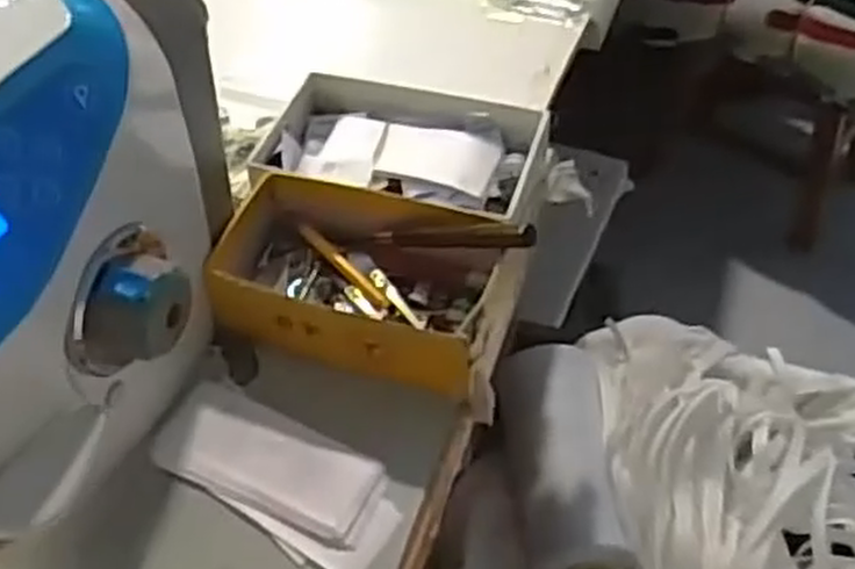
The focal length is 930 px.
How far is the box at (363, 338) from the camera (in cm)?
49.4
